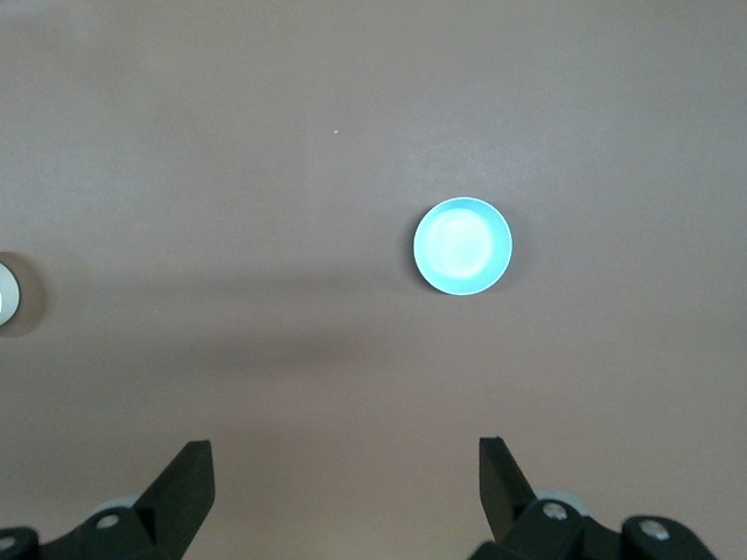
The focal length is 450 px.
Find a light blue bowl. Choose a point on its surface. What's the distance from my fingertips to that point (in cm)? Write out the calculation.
Where the fingertips would meet: pixel (346, 446), depth ≈ 16.4 cm
Light blue bowl: pixel (462, 245), depth ≈ 58.8 cm
Ahead = object depth - fingertip depth = 58.8 - 16.4 = 42.4 cm
Right of the fingertips ≈ 12.3 cm
Down from the fingertips ≈ -10.7 cm
Distance = √(ahead² + right² + down²) = √(42.4² + 12.3² + (-10.7)²) = 45.4 cm
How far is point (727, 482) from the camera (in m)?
0.633
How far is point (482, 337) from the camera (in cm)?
61.3
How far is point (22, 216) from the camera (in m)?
0.607
